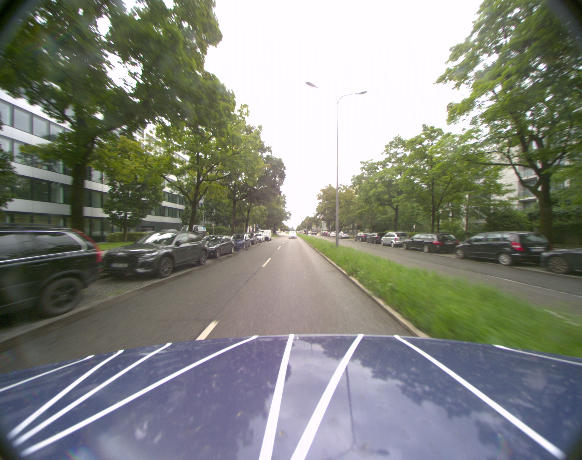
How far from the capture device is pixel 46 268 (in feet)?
12.2

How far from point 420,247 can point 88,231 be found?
3873cm

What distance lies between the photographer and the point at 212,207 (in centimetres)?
5367

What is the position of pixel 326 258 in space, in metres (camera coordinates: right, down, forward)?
(1.86, 1.38, 10.94)

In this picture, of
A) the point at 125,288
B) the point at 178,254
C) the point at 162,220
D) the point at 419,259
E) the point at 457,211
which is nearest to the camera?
the point at 125,288

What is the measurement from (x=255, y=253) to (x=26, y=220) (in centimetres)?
2541

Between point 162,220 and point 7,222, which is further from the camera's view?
point 162,220

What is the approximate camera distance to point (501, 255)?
975cm

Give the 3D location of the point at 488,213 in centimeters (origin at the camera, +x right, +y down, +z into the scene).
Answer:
(2377, -227, 2474)

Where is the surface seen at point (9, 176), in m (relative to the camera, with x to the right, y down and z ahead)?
(-20.45, -4.02, 14.76)

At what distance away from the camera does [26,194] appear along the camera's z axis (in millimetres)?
22595

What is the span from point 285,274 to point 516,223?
1077 inches

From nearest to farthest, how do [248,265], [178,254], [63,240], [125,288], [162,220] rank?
[63,240]
[125,288]
[178,254]
[248,265]
[162,220]

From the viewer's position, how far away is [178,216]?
158 feet

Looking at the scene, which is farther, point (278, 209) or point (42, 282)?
point (278, 209)

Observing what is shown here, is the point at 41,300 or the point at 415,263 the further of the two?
the point at 415,263

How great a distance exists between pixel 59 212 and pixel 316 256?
28.3 metres

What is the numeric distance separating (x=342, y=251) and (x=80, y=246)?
31.4ft

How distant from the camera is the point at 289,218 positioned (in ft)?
240

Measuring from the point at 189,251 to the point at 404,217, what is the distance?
44.1 meters

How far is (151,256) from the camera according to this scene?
6620 mm

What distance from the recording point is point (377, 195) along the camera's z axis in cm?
2306

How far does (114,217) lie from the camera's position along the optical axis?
24.0 m
